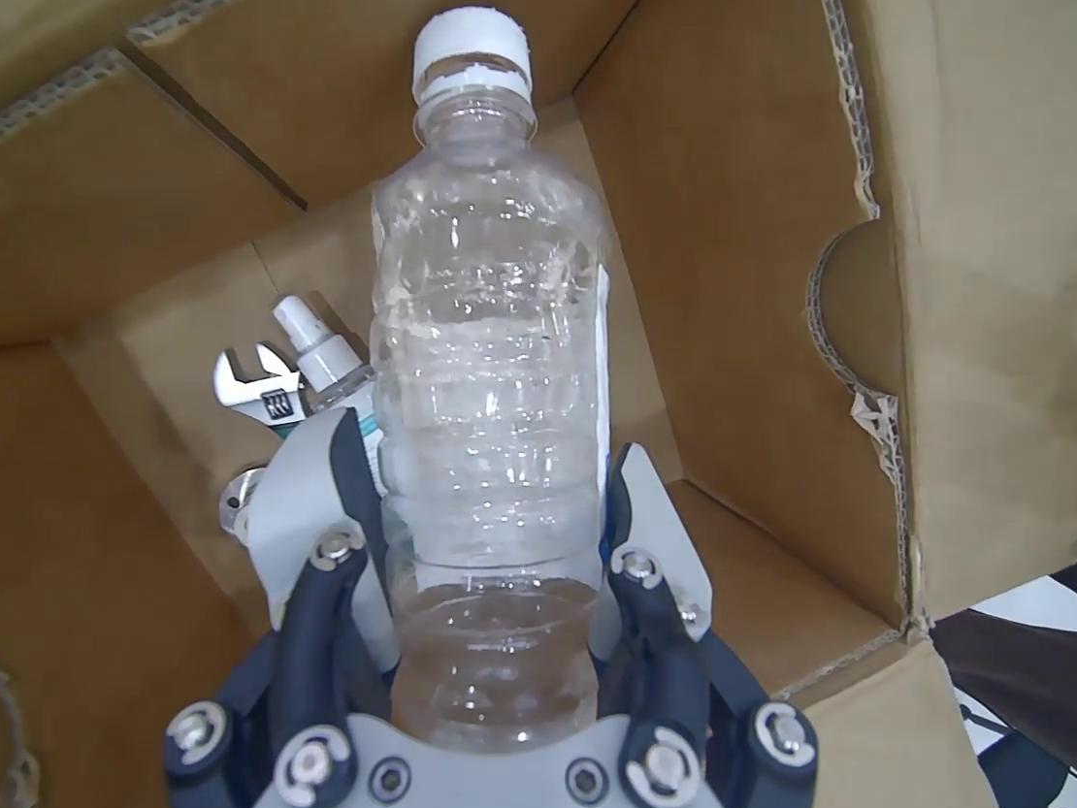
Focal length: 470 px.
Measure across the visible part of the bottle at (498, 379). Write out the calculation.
True size ≈ 5.3 cm
Endpoints: (376, 379), (606, 379)
Size in the image = 606 − 376 = 230 px
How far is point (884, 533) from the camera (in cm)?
16.4
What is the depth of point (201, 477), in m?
0.26
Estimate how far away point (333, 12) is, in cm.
10.7
